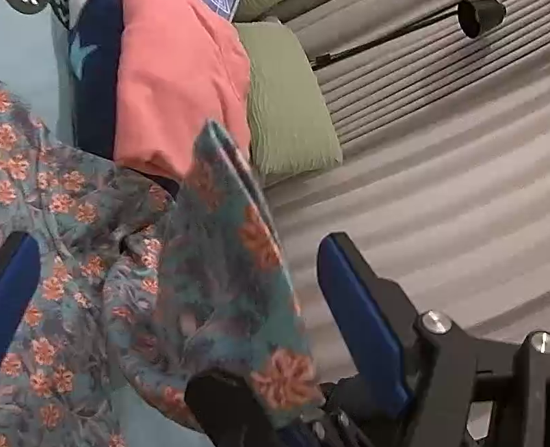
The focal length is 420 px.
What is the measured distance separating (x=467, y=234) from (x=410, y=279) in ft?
0.802

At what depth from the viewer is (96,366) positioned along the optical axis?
287 mm

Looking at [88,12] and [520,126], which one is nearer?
[88,12]

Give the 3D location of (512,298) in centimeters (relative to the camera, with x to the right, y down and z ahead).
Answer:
(81.9, 29.6, 126.7)

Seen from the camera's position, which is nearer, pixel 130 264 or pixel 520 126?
pixel 130 264

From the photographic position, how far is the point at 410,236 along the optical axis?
4.632 ft

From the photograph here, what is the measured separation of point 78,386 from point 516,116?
4.806 ft

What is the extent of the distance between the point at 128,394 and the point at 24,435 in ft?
0.374

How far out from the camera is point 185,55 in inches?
14.02

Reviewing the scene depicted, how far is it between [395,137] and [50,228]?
1310 mm

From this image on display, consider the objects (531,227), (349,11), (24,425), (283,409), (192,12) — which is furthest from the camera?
(349,11)

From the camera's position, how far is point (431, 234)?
4.547 ft

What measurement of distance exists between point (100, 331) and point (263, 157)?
3.078 ft

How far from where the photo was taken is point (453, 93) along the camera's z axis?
130.2 centimetres

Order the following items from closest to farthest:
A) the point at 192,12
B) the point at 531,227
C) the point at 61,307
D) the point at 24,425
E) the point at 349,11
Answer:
the point at 24,425 < the point at 61,307 < the point at 192,12 < the point at 531,227 < the point at 349,11

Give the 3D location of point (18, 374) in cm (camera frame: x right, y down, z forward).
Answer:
(-15.5, 10.8, 22.4)

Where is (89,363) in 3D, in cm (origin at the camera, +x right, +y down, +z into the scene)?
(-12.9, 11.1, 28.1)

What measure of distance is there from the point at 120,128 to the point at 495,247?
1344 millimetres

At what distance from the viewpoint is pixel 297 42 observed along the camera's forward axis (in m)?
1.386

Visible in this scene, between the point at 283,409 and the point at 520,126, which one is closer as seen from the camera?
the point at 283,409

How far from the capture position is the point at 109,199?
1.009ft

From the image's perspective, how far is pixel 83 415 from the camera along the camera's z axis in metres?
0.264

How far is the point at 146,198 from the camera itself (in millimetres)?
336
